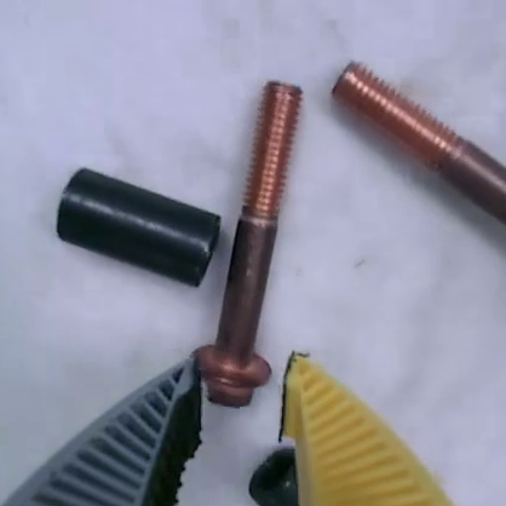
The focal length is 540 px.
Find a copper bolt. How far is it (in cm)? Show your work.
Location: (233, 368)
Edges: (229, 406), (264, 87)
Span in the image = √((264 − 229)² + (406 − 87)²) = 321 px
True span ≈ 7.5 cm
Depth = focal length × true span ÷ span in the image = 540 × 7.5 ÷ 321 = 12.6 cm
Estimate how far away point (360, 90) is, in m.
0.116
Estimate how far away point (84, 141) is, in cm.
13.2
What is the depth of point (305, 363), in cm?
12.8
